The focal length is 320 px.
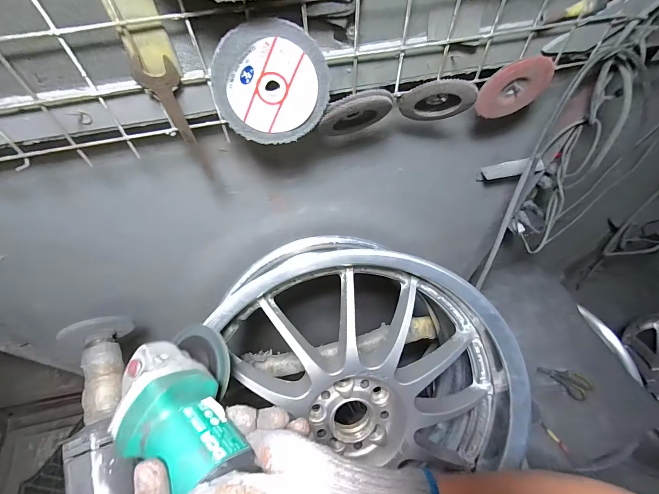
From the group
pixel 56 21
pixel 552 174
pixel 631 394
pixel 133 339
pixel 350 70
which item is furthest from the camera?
pixel 631 394

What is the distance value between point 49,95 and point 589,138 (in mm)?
757

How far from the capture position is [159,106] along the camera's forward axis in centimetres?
34.9

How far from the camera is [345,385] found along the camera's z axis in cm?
45.5

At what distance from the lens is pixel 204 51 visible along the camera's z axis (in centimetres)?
32.1

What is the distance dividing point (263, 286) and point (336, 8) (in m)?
0.294

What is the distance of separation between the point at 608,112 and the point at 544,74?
0.188 meters

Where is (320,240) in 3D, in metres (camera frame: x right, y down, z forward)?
(-0.017, -0.012, 0.606)

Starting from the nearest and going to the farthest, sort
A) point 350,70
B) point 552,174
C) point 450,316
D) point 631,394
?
point 350,70 → point 450,316 → point 552,174 → point 631,394

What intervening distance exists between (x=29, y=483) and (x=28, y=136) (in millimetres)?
1327

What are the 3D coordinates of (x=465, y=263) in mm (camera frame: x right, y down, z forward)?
(369, 46, 877)

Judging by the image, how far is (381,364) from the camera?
41.4cm

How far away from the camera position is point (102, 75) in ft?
1.055

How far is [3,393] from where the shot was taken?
1.425 meters

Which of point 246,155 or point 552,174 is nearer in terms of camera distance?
point 246,155

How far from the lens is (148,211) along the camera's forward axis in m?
0.573

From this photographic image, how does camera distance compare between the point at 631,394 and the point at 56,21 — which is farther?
the point at 631,394

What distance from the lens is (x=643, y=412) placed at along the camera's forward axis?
34.82 inches

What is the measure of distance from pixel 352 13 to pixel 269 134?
0.477ft

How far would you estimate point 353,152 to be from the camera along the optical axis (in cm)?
53.2

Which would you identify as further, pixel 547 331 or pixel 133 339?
pixel 547 331

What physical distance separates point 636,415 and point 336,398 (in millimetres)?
940

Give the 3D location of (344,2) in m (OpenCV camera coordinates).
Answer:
(0.014, -0.234, 0.309)
